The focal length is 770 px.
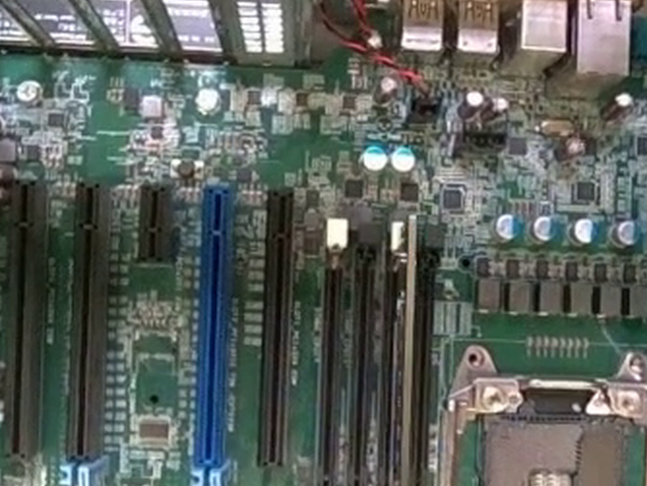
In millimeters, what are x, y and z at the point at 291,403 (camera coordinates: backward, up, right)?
(-252, -54, -11)

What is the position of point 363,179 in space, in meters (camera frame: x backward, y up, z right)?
(-0.261, 0.021, 0.014)

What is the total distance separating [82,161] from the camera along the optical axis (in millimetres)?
257

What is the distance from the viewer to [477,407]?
250 mm

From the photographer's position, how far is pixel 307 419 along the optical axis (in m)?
0.252

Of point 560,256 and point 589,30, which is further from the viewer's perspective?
point 560,256

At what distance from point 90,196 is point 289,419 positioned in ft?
0.318

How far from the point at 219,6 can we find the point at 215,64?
4.7cm

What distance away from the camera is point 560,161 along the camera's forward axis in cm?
26.3

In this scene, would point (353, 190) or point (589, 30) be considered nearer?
point (589, 30)

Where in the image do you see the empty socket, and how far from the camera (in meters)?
(558, 483), 0.252 meters

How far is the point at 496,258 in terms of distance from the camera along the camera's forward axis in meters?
0.260

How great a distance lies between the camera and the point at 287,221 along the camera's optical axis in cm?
25.0

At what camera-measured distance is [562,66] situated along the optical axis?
24.8 cm

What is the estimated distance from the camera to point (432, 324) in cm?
25.5

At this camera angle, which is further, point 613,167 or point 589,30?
point 613,167

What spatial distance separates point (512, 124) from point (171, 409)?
150mm

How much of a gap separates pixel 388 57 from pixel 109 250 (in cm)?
11.4

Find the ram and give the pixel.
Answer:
[403, 405]
